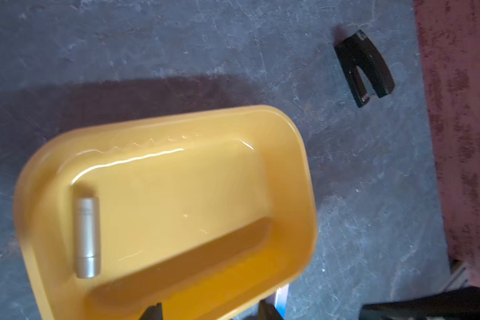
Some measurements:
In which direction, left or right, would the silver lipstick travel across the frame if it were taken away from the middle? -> left
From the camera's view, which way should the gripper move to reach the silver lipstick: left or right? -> left
